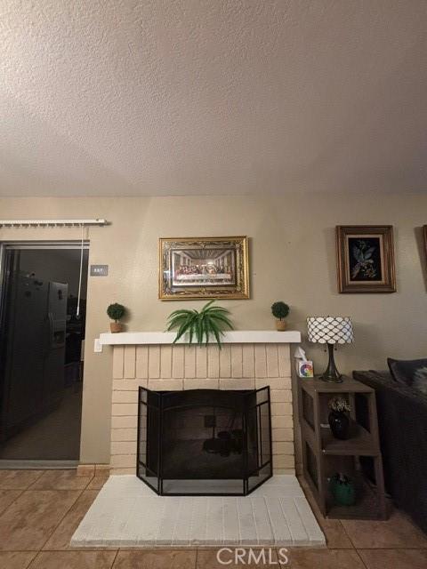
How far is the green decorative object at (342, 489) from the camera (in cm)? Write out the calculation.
Edges: (342, 473), (342, 506)
True span ≈ 22.2 cm
Span in the image = 506 - 473 = 33 px
Focal length ≈ 270 px
Distance from the camera = focal length · true span / span in the image = 270 · 22.2 / 33 = 181.6 cm
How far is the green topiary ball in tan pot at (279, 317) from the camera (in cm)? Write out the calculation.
Edges: (280, 301), (280, 331)
True span ≈ 25.5 cm
Span in the image = 331 - 301 = 30 px
Distance from the camera = focal length · true span / span in the image = 270 · 25.5 / 30 = 229.5 cm
